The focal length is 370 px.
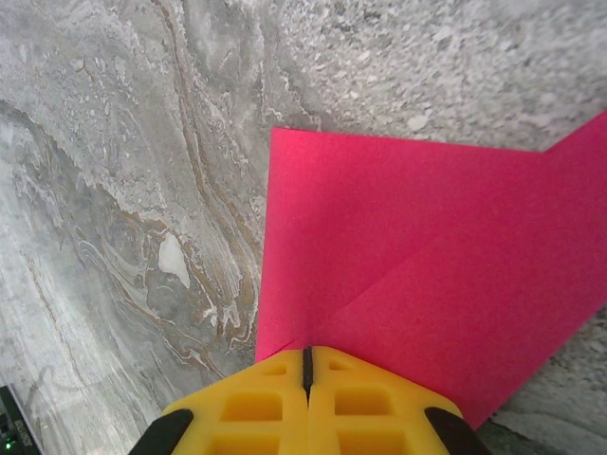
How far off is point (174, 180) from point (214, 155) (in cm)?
2.6

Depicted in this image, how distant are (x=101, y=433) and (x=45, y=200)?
15.1cm

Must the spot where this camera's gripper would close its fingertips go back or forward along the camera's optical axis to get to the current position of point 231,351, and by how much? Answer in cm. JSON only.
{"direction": "forward", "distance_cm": 2.8}

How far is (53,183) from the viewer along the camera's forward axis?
8.47 inches

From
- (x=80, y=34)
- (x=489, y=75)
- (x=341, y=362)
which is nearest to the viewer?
(x=489, y=75)

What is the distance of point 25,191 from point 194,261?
0.212 m

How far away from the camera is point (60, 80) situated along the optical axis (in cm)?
18.4

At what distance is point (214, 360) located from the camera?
5.08 inches

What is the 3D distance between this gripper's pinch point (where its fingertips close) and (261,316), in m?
0.020

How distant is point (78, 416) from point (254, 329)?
234 mm

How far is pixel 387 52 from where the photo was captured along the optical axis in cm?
7.1

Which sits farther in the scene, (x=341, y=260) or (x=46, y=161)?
(x=46, y=161)

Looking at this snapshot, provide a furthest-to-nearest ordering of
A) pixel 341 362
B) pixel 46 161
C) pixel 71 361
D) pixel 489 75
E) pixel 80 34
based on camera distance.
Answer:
pixel 71 361
pixel 46 161
pixel 80 34
pixel 341 362
pixel 489 75

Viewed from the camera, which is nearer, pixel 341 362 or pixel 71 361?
pixel 341 362

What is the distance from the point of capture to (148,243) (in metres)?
0.148

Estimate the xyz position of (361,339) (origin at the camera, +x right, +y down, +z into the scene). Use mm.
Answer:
(13, 25, 82)

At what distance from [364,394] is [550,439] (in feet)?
0.104

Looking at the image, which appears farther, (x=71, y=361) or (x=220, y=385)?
(x=71, y=361)

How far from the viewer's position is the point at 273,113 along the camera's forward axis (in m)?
0.093

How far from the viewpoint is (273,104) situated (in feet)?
0.303

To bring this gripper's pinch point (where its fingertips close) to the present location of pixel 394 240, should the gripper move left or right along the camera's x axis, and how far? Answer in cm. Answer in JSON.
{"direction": "right", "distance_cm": 1.7}

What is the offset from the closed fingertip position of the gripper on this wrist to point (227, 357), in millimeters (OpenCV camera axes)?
(-27, 8, 30)

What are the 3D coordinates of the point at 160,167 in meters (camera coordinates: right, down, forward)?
(-0.052, -0.022, 0.133)

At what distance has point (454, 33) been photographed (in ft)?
0.205

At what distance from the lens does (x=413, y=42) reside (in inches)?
2.65

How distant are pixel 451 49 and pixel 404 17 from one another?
0.012m

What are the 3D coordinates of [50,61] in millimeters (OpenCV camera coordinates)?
(-130, -86, 188)
